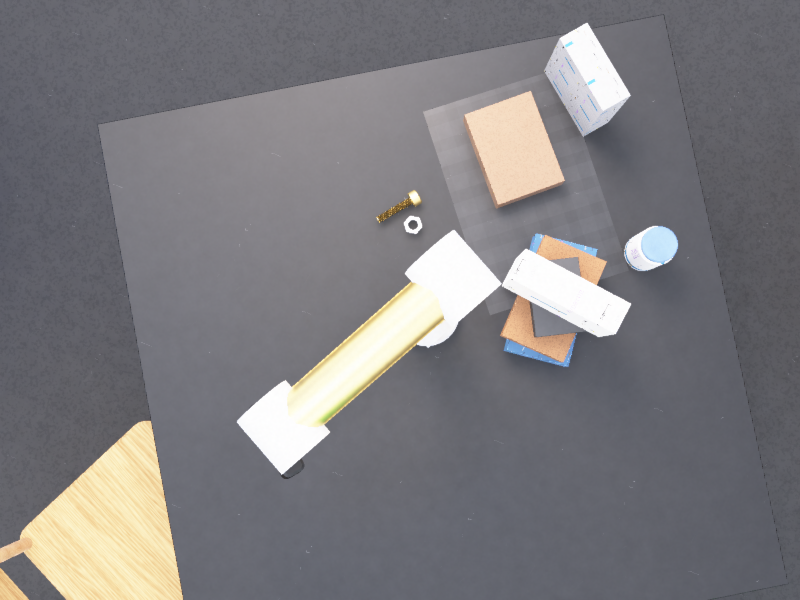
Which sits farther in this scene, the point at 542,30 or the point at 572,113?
the point at 542,30

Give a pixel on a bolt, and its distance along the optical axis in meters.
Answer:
(401, 206), 2.126 meters

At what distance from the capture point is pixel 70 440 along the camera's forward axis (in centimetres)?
293.4

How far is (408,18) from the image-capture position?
9.886 ft

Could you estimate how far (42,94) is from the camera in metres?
2.998

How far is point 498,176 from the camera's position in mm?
2100

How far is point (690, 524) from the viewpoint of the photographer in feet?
6.905

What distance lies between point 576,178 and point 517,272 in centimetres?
39.1

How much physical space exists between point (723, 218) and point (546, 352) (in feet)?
3.867

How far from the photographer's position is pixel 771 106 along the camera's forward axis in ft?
9.835

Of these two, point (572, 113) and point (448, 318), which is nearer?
point (448, 318)

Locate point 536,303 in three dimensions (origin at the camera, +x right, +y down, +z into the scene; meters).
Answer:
(0.252, 0.006, 1.989)

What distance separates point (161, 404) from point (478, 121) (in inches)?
32.81

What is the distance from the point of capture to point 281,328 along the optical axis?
2.129m

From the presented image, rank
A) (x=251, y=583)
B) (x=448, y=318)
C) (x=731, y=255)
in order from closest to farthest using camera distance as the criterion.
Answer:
(x=448, y=318)
(x=251, y=583)
(x=731, y=255)

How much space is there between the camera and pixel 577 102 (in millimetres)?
2064

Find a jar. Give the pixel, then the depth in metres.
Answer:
(651, 248), 1.991 metres

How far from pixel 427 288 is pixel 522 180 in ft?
2.050

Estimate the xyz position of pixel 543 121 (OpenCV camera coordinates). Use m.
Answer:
(0.287, -0.357, 2.158)
